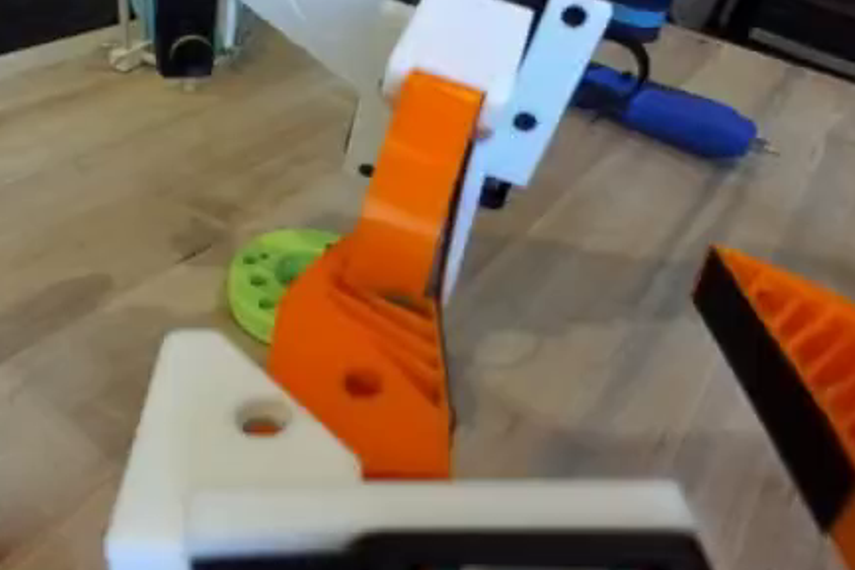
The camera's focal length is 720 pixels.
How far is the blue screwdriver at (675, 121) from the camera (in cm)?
60.9
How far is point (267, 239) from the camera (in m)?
0.436
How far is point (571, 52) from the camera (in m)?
0.229
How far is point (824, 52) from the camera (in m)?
1.551
